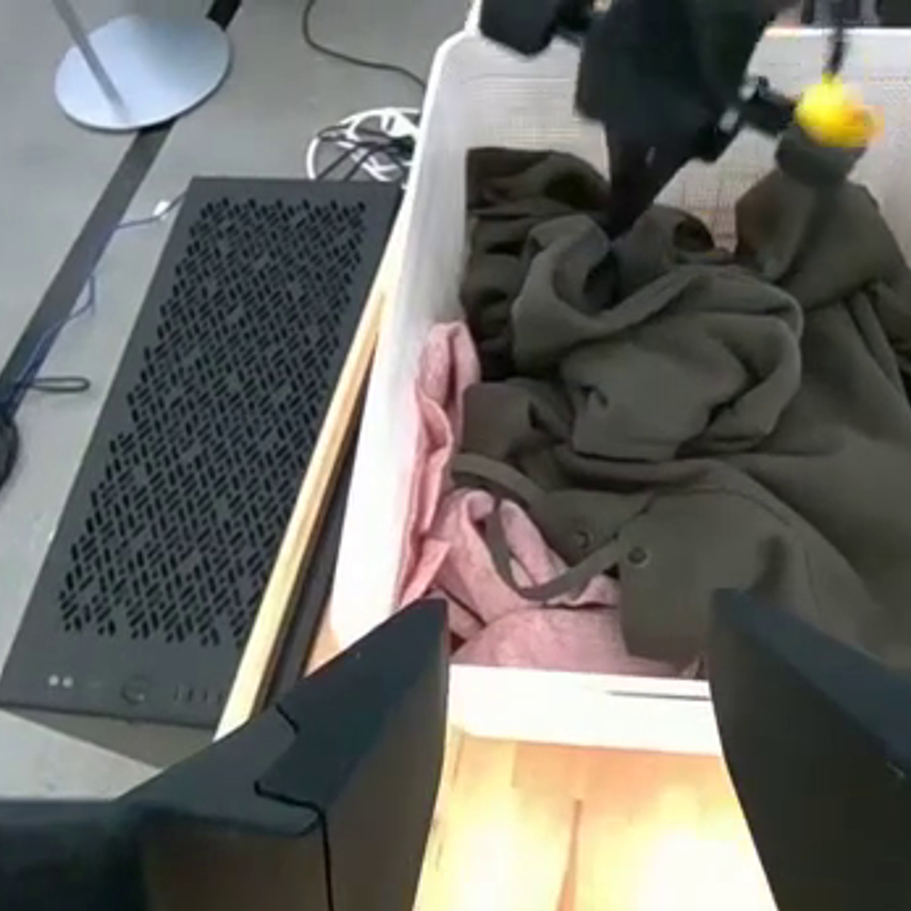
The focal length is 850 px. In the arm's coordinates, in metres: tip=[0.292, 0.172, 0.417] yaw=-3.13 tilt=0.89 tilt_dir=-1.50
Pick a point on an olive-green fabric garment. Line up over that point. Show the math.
Olive-green fabric garment: at (744, 418)
Going straight down, the gripper lands at: (590, 906)
Error right in the picture ≈ 0.084 m
Error up in the picture ≈ 0.205 m
Picture right, in the arm's axes = (cos(yaw), sin(yaw)) = (cos(-3.13), sin(-3.13)) = (-1.000, -0.012)
Picture up, in the arm's axes = (-sin(yaw), cos(yaw)) = (0.012, -1.000)
Move = error right * picture right + error up * picture up = 0.084 * (-1.000, -0.012) + 0.205 * (0.012, -1.000) = (-0.082, -0.206) m
Target = tip + move = (0.292, 0.172) + (-0.082, -0.206) = (0.210, -0.034) m
Length of the move = sqrt((-0.082)^2 + (-0.206)^2) = 0.222 m
Already lined up (within 0.02 m)? 0.222 >= 0.02, so no
